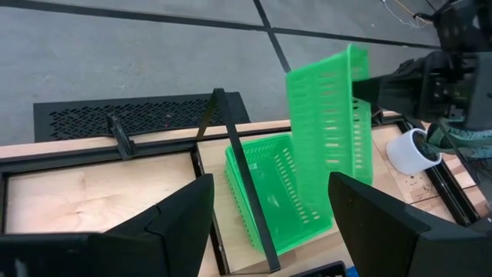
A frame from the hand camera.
(1) need to line the fingers up with the green basket seen at (297, 222), which way, left or right? Format: JSON
Solution: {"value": "right"}
(2) 0.16 metres forward along the gripper axis — would that still leave it short of the green basket seen at (297, 222)? Format: JSON
Solution: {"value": true}
